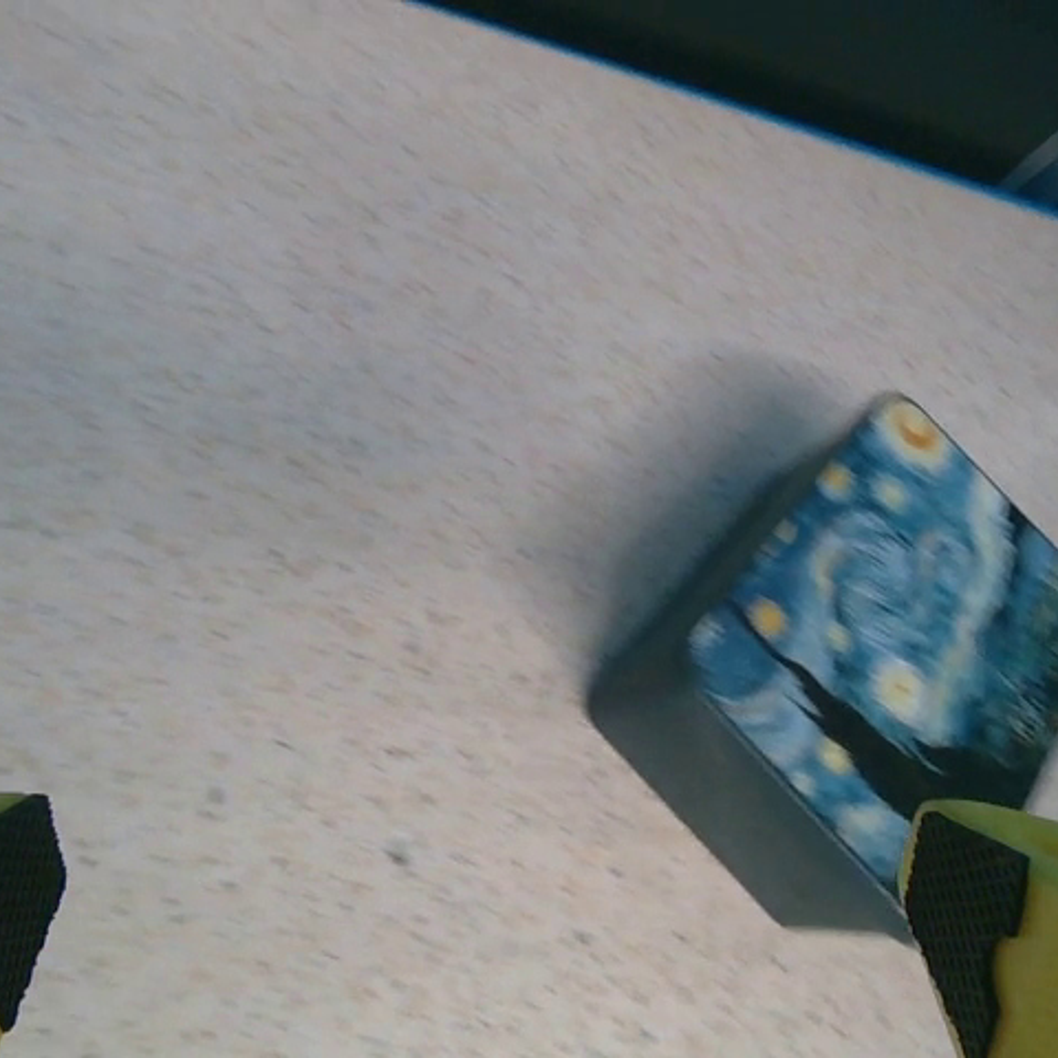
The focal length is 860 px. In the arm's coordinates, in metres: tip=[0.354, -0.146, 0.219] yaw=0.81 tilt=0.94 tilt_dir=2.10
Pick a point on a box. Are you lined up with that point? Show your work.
Box: pixel (882, 662)
Where the gripper would land if it went straight down: (243, 884)
Offset right in the image: about 0.197 m
Offset up in the image: about 0.072 m
Image right, in the arm's axes = (cos(yaw), sin(yaw)) = (cos(0.81), sin(0.81)) = (0.689, 0.724)
Image up, in the arm's axes = (-sin(yaw), cos(yaw)) = (-0.724, 0.689)
Move = offset right * image right + offset up * image up = 0.197 * (0.689, 0.724) + 0.072 * (-0.724, 0.689) = (0.084, 0.192) m
Goal = tip + move = (0.354, -0.146) + (0.084, 0.192) = (0.438, 0.046) m
Length of the move = sqrt(0.084^2 + 0.192^2) = 0.210 m
Lined up (within 0.02 m)? 0.210 >= 0.02, so no
